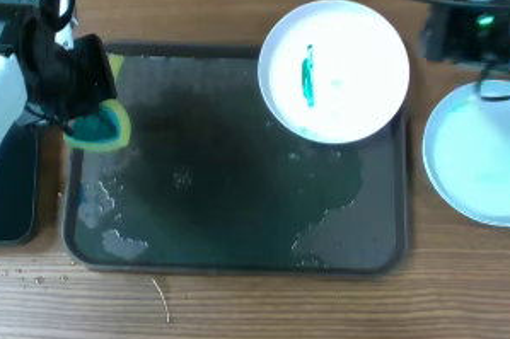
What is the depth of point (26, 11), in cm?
57.3
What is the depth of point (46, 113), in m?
0.749
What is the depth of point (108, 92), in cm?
74.1
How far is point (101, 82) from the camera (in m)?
0.743
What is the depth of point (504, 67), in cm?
77.1
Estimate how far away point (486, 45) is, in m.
0.734
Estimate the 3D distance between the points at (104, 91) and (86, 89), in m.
0.019
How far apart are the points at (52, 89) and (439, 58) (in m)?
0.381
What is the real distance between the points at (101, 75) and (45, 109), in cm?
6.4
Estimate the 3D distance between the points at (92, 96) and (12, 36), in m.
0.190
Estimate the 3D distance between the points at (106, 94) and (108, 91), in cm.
0.4
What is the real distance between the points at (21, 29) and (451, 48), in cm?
41.2
